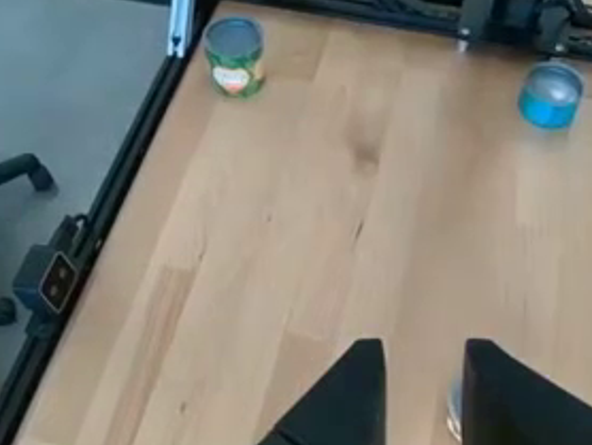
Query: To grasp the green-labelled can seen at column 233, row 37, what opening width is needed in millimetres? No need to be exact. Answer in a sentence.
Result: I'd put it at 55 millimetres.
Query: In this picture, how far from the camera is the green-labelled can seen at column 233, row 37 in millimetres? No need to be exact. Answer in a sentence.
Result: I'd estimate 722 millimetres.
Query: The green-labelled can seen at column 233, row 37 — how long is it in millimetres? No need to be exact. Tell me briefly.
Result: Roughly 82 millimetres at its longest.
